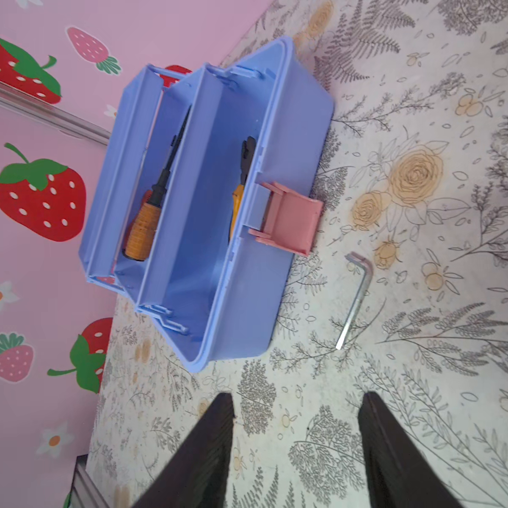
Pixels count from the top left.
To place a cup beside the pink latch on the side away from the handle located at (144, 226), should it go right or left of the pink latch in the image? -> Right
If the image were flipped top to bottom before planning, on which side, right or left, would the handle appear? -> Left
